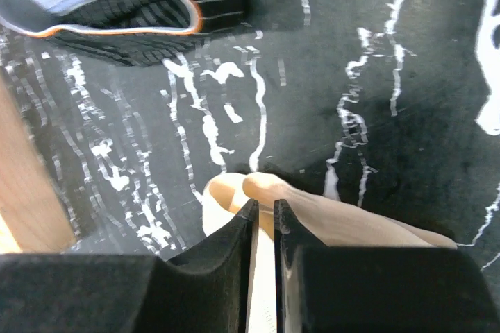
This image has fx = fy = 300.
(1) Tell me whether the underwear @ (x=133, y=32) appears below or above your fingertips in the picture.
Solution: In the picture, the underwear @ (x=133, y=32) is above the fingertips.
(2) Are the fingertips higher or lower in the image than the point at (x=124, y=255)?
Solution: The fingertips are higher in the image.
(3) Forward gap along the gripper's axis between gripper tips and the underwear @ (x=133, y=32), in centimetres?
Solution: 3 centimetres in the pointing direction.
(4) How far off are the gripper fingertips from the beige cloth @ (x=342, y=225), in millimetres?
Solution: approx 39 millimetres
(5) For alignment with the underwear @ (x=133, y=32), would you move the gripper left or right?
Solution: For the underwear @ (x=133, y=32), it's left.
